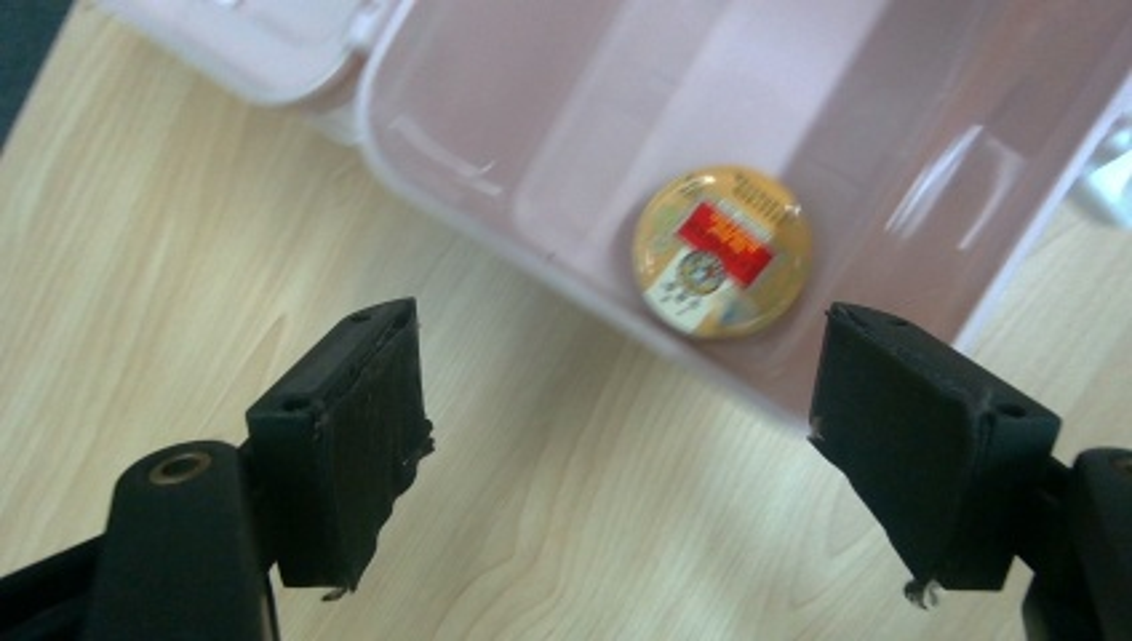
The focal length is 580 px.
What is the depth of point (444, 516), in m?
0.279
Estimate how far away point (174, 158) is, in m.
0.306
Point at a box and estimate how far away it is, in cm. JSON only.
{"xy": [524, 110], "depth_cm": 24.4}
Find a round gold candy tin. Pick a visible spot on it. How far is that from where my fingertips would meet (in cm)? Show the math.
Where the fingertips would meet: at (615, 359), depth ≈ 11.4 cm
Round gold candy tin: at (722, 241), depth ≈ 23.9 cm
Forward = object depth − fingertip depth = 23.9 − 11.4 = 12.5 cm
Right of the fingertips ≈ 5.5 cm
Down from the fingertips ≈ -4.0 cm
Distance = √(forward² + right² + down²) = √(12.5² + 5.5² + (-4.0)²) = 14.2 cm
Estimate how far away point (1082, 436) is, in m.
0.235
